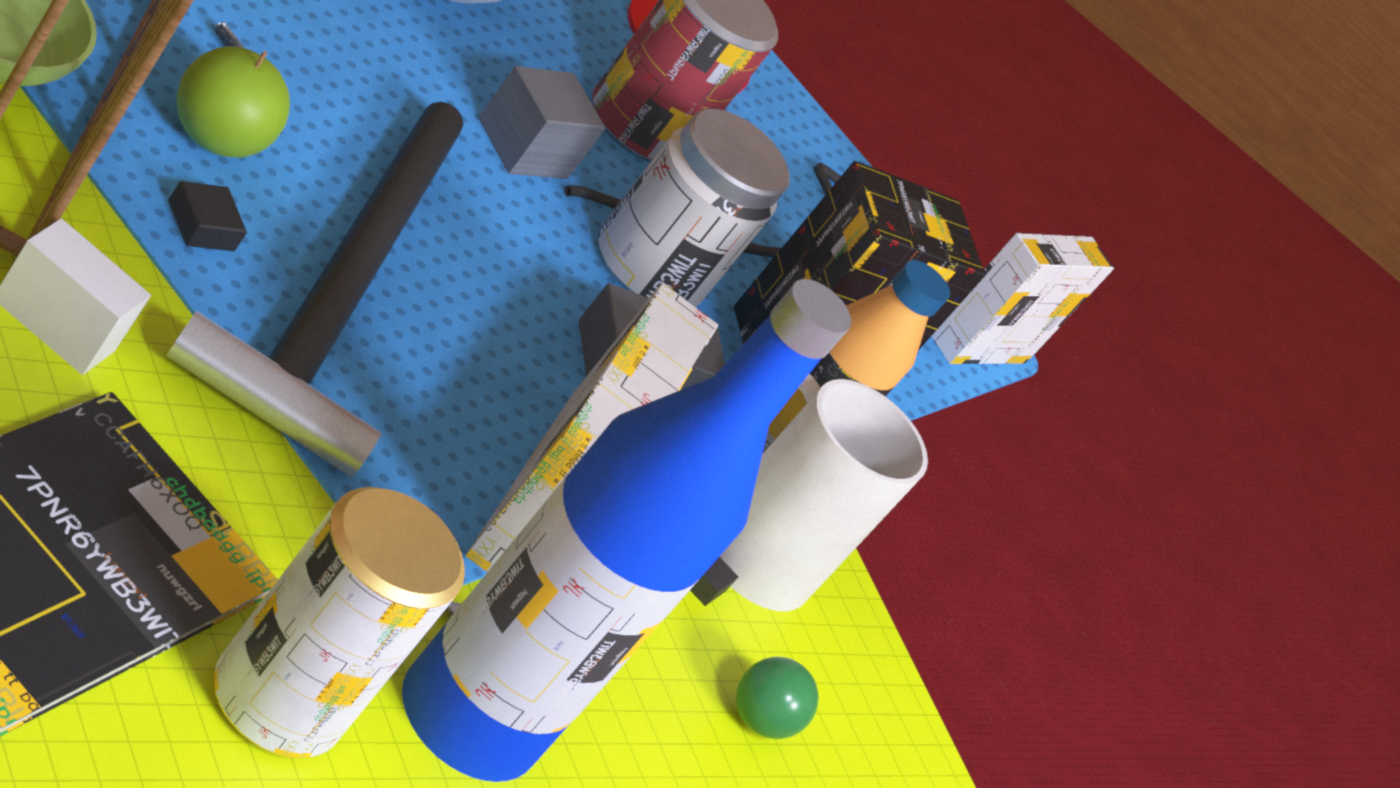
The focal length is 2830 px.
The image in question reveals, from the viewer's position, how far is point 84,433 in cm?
133.0

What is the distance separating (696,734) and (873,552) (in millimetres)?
1419

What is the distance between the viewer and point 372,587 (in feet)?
3.950

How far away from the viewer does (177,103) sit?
4.993ft

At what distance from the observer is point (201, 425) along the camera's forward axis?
1.393 metres

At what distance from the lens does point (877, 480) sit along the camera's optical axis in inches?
58.57

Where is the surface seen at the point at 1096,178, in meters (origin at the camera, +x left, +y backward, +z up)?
(-0.519, -3.704, 0.282)

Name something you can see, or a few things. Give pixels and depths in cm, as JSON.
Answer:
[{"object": "mug", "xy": [823, 491], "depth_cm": 149.7}, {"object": "jar", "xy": [695, 207], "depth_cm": 162.8}]

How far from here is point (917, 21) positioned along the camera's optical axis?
12.194 feet

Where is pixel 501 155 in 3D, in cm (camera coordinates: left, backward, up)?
(11.9, -169.1, 14.3)

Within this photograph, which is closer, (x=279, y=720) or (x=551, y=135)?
(x=279, y=720)

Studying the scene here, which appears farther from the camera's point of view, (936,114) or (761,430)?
(936,114)

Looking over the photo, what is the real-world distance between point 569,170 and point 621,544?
51.3 centimetres

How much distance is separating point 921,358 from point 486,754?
1.889 feet

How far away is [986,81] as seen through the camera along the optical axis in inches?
146.17

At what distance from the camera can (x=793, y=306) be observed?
3.901 ft

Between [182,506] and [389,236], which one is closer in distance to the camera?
[182,506]

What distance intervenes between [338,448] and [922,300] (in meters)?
0.340
